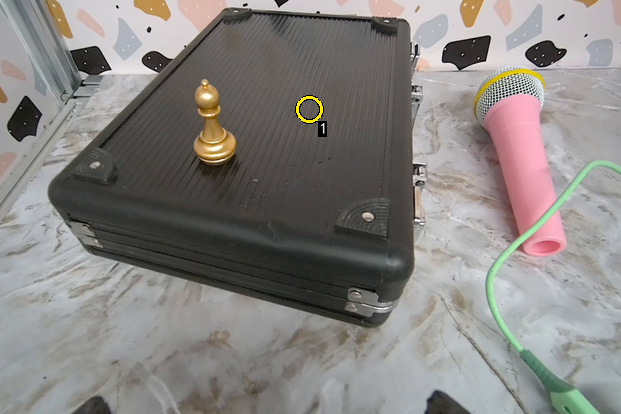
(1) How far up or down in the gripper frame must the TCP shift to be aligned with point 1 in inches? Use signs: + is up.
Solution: +2.3
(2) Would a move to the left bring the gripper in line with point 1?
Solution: No
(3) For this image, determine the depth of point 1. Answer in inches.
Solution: 8.7
